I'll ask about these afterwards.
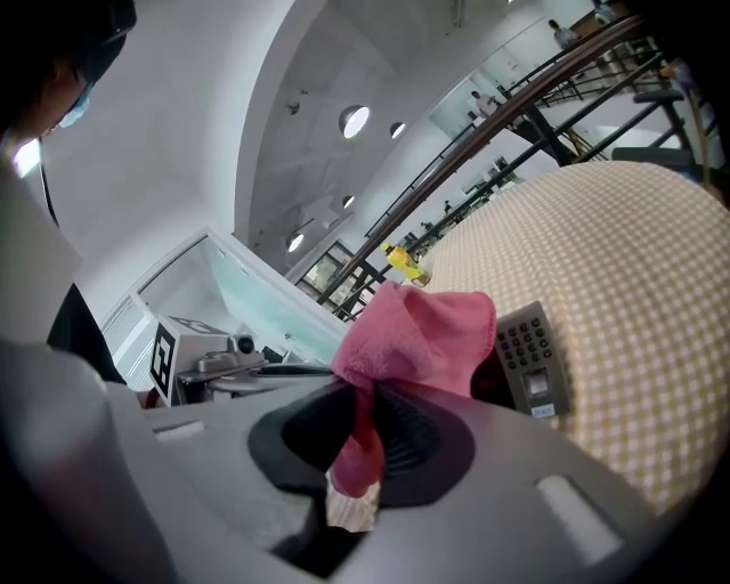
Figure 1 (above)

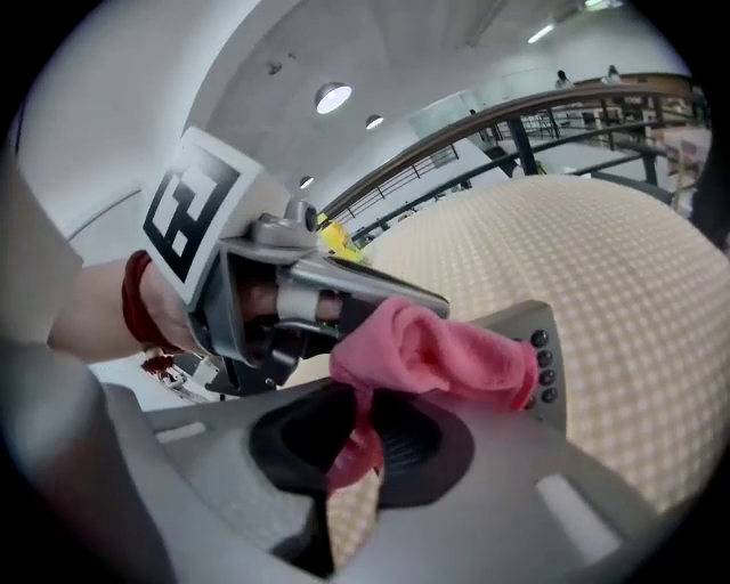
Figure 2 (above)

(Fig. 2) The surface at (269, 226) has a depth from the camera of 9.7 centimeters.
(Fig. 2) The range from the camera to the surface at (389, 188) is 666.5 centimeters.
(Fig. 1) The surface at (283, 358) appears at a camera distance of 361.8 centimeters.
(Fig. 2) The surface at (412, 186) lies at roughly 603.9 centimeters from the camera.
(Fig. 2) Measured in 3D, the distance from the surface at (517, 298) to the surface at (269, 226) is 29.8 centimeters.
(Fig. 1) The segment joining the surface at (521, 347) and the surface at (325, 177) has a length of 682.6 centimeters.
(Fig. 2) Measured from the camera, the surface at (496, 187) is 43.9 centimeters away.
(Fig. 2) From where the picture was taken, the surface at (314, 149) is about 486.8 centimeters away.
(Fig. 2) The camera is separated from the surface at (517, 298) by 19.9 centimeters.
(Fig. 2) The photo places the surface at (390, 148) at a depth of 559.1 centimeters.
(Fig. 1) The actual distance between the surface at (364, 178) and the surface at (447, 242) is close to 721.4 centimeters.
